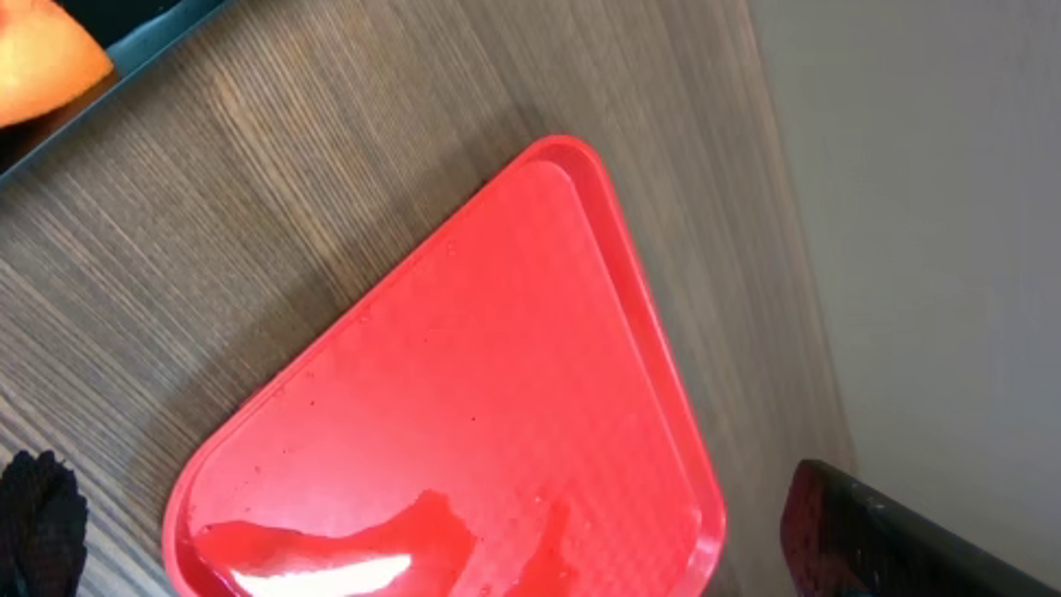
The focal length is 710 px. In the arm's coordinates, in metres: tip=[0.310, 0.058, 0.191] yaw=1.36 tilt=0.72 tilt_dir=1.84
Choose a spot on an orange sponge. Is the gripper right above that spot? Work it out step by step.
Orange sponge: pixel (3, 55)
Going straight down, the gripper lands at: (80, 274)
Offset right in the image ≈ -0.024 m
Offset up in the image ≈ 0.071 m
Image right, in the arm's axes = (cos(yaw), sin(yaw)) = (cos(1.36), sin(1.36)) = (0.209, 0.978)
Image up, in the arm's axes = (-sin(yaw), cos(yaw)) = (-0.978, 0.209)
Move = offset right · image right + offset up · image up = -0.024 · (0.209, 0.978) + 0.071 · (-0.978, 0.209) = (-0.074, -0.009) m
Target = tip + move = (0.310, 0.058) + (-0.074, -0.009) = (0.236, 0.049) m
Length of the move = √((-0.074)² + (-0.009)²) = 0.075 m
Lined up (within 0.02 m)? 0.075 ≥ 0.02, so no
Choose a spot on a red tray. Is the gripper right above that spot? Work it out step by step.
Red tray: pixel (454, 489)
Going straight down, the gripper lands at: (80, 274)
Offset right in the image ≈ 0.180 m
Offset up in the image ≈ -0.138 m
Image right, in the arm's axes = (cos(yaw), sin(yaw)) = (cos(1.36), sin(1.36)) = (0.209, 0.978)
Image up, in the arm's axes = (-sin(yaw), cos(yaw)) = (-0.978, 0.209)
Move = offset right · image right + offset up · image up = 0.180 · (0.209, 0.978) + (-0.138) · (-0.978, 0.209) = (0.173, 0.147) m
Target = tip + move = (0.310, 0.058) + (0.173, 0.147) = (0.483, 0.205) m
Length of the move = √(0.173² + 0.147²) = 0.227 m
Lined up (within 0.02 m)? 0.227 ≥ 0.02, so no
